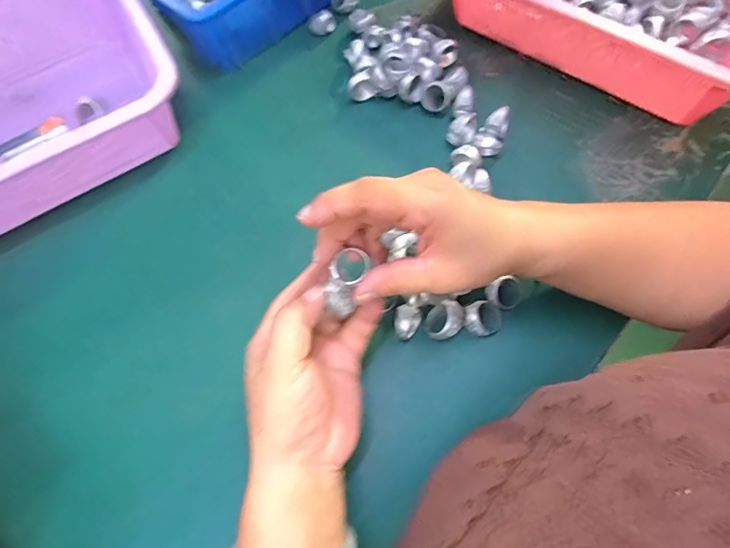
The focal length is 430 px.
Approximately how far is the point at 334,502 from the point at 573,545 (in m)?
0.119

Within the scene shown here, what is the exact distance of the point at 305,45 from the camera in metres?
0.449

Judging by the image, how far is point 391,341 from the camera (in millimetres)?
331

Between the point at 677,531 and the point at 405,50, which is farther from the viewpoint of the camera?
the point at 405,50

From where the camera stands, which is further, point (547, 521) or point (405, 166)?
point (405, 166)

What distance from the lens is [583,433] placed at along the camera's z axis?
0.210 m

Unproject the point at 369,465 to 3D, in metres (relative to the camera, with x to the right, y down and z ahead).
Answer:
(0.003, 0.136, 0.304)

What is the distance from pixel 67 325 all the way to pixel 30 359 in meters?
0.036

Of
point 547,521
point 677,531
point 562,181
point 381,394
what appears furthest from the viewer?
point 562,181

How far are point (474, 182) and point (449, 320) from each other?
0.388 feet

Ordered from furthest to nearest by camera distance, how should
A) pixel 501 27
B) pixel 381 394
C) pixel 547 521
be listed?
pixel 501 27, pixel 381 394, pixel 547 521

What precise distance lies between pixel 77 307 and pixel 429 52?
0.383 metres

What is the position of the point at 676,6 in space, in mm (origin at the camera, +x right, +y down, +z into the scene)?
(281, -241, 384)

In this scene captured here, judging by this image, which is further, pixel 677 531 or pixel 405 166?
pixel 405 166

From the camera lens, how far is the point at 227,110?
41.8 cm

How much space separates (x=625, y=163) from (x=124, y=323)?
17.41 inches

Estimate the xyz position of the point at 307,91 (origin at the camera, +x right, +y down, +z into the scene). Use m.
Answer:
(-0.057, -0.180, 0.427)

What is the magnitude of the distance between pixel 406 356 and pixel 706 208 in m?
0.229

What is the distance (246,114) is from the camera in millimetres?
412

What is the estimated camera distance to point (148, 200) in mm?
384

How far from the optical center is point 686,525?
158 millimetres

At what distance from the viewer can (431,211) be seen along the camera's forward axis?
220 millimetres

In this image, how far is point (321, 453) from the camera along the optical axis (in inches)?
9.11
